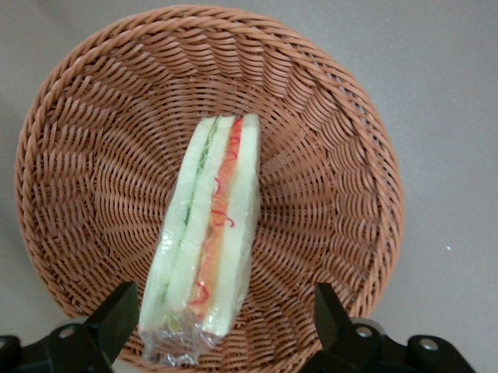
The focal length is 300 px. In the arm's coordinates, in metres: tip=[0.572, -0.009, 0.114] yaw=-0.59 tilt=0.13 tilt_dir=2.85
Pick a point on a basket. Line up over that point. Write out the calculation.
Basket: at (327, 140)
Spot straight below the gripper: (228, 287)
Offset right in the image ≈ 0.061 m
Offset up in the image ≈ 0.074 m
Image right, in the arm's axes = (cos(yaw), sin(yaw)) = (cos(-0.59), sin(-0.59)) = (0.831, -0.556)
Image up, in the arm's axes = (-sin(yaw), cos(yaw)) = (0.556, 0.831)
Move = offset right × image right + offset up × image up = 0.061 × (0.831, -0.556) + 0.074 × (0.556, 0.831) = (0.092, 0.028) m
Target = tip + move = (0.572, -0.009) + (0.092, 0.028) = (0.664, 0.019) m
Distance to move = √(0.092² + 0.028²) = 0.096 m
Lined up before moving (within 0.02 m)? 0.096 ≥ 0.02, so no
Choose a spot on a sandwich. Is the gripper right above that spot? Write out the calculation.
Sandwich: at (205, 249)
Spot straight below the gripper: (228, 287)
Offset right in the image ≈ -0.014 m
Offset up in the image ≈ 0.018 m
Image right, in the arm's axes = (cos(yaw), sin(yaw)) = (cos(-0.59), sin(-0.59)) = (0.831, -0.556)
Image up, in the arm's axes = (-sin(yaw), cos(yaw)) = (0.556, 0.831)
Move = offset right × image right + offset up × image up = -0.014 × (0.831, -0.556) + 0.018 × (0.556, 0.831) = (-0.002, 0.023) m
Target = tip + move = (0.572, -0.009) + (-0.002, 0.023) = (0.570, 0.014) m
Distance to move = √((-0.002)² + 0.023²) = 0.023 m
Lined up (within 0.02 m)? 0.023 ≥ 0.02, so no
